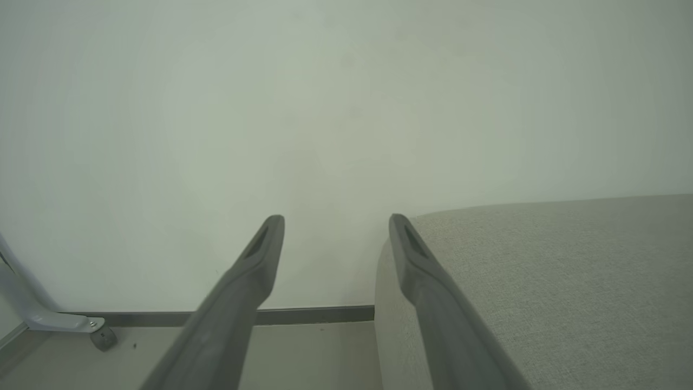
Quick one: depth of the surface at x=76, y=192? No need to be exact. Don't use digits.
Fifty-two centimetres
Please report the distance between the lens and the seat at x=541, y=271. No need to be exact. Don't use digits.
Twenty-eight centimetres
Looking at this photo, what's the depth of the surface at x=281, y=358? No need to be exact. Don't use digits.
Fifty-nine centimetres
How far does the surface at x=380, y=45 lie from the point of view of this shot? No need to be exact. Don't use digits.
Forty centimetres
From the viewpoint of this shot, is the surface at x=72, y=301 under 30 centimetres away? Write 1 for yes and 0 for no.
0
